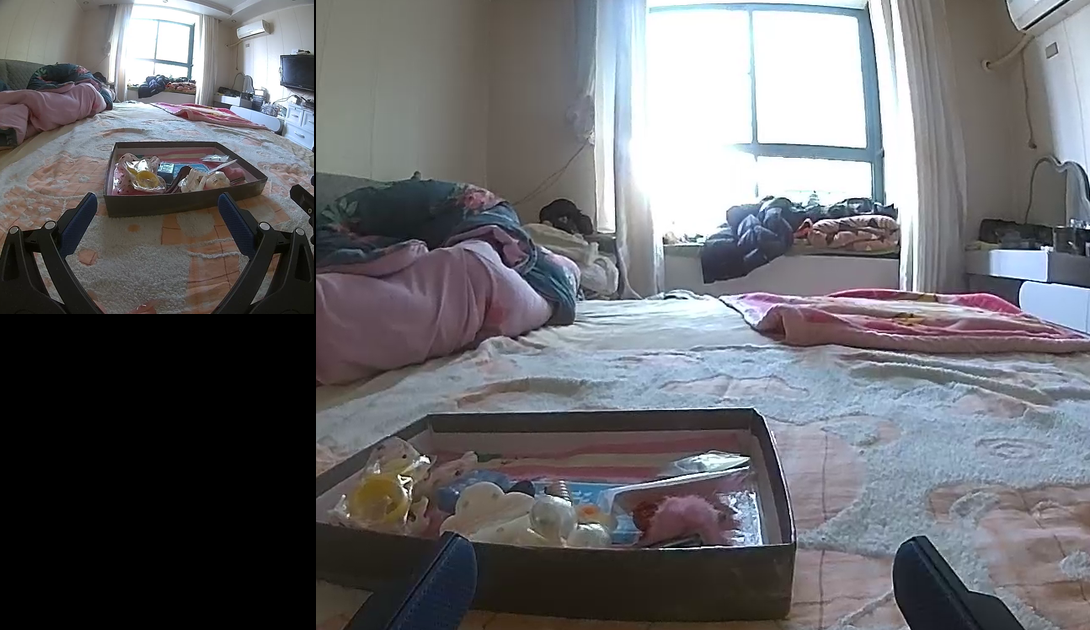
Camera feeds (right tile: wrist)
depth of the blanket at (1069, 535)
The blanket at (1069, 535) sits about 24.1 centimetres away.
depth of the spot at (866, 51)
The spot at (866, 51) sits about 337.0 centimetres away.
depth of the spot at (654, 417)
The spot at (654, 417) sits about 42.0 centimetres away.
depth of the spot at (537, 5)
The spot at (537, 5) sits about 286.0 centimetres away.
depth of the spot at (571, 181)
The spot at (571, 181) sits about 291.6 centimetres away.
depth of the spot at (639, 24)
The spot at (639, 24) sits about 273.1 centimetres away.
